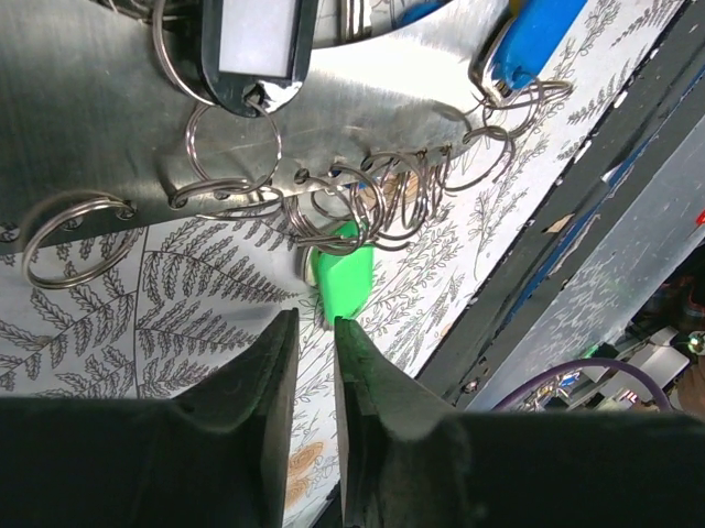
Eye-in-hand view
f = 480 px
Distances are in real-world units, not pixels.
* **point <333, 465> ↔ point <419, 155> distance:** 20.9 centimetres
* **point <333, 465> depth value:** 28.1 centimetres
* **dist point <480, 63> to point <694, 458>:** 12.6 centimetres
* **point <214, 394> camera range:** 8.2 centimetres
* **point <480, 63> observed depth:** 13.6 centimetres
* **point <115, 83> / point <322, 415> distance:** 17.9 centimetres
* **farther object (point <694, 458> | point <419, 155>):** point <419, 155>
